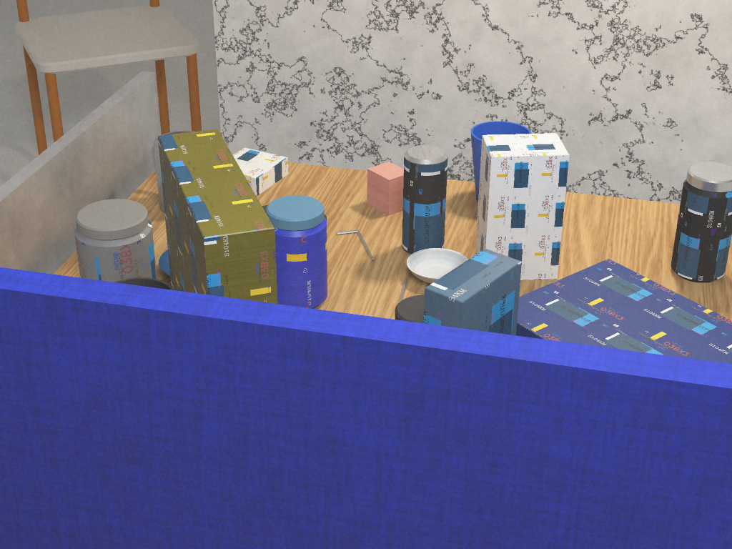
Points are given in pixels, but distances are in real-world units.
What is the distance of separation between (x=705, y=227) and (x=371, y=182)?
17.56 inches

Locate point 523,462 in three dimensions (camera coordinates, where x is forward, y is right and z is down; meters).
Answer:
(0.558, 0.076, 0.090)

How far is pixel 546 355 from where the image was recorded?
534 millimetres

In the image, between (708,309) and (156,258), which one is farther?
(156,258)

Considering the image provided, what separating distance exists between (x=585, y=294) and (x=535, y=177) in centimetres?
17.1

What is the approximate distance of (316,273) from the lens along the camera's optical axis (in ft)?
4.33

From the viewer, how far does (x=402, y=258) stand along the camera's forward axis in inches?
57.24

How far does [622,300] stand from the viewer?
4.030 feet

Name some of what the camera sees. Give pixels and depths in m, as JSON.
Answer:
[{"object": "jar", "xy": [704, 223], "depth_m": 1.360}, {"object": "box", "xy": [523, 200], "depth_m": 1.353}]

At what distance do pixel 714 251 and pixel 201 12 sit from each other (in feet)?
12.77

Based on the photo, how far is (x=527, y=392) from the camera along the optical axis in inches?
21.19

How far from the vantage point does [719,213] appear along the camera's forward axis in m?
1.35

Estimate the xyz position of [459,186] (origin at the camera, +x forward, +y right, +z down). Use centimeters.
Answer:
(164.0, 13.2, -12.5)

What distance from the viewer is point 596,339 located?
116.2cm

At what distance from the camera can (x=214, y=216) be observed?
2.958 ft

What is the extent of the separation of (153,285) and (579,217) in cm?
62.3

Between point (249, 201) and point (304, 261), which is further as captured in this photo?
point (304, 261)

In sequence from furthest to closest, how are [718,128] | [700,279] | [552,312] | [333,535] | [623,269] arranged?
[718,128]
[700,279]
[623,269]
[552,312]
[333,535]
